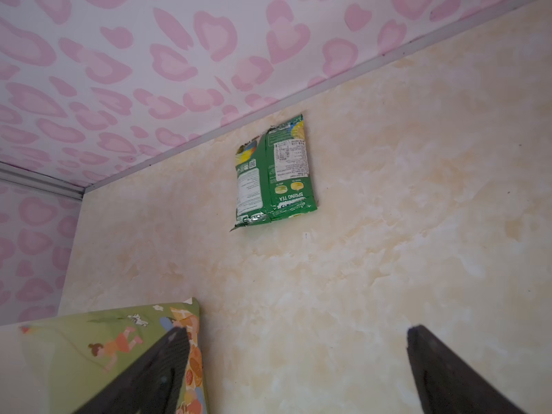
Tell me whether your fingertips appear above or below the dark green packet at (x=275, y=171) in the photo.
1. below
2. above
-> 1. below
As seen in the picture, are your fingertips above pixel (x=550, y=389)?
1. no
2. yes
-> 2. yes
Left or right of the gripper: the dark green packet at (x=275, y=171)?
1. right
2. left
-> 2. left
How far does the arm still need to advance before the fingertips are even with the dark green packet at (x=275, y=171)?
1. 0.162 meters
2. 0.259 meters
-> 2. 0.259 meters
